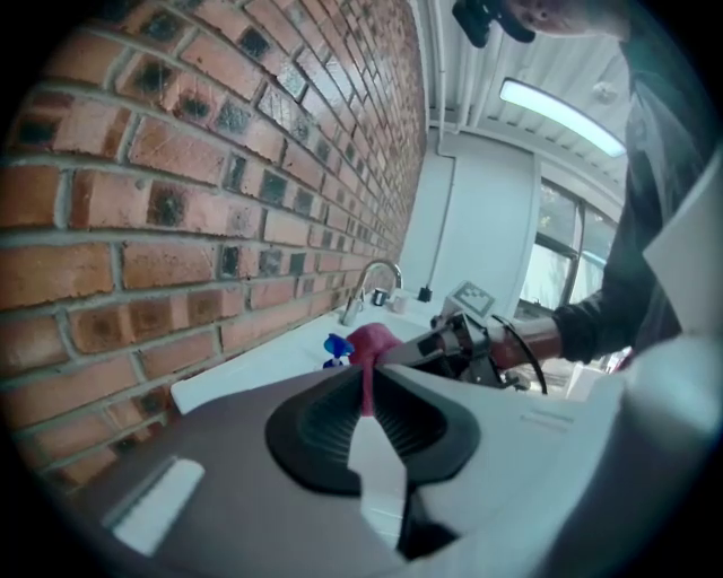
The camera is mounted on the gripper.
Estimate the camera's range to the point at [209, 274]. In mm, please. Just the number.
180

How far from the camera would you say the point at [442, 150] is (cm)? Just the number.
154.3

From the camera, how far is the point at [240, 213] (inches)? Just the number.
7.7

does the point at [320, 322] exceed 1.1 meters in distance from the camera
no

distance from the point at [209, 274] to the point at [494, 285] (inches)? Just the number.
84.4

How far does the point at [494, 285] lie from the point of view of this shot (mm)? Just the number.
1577

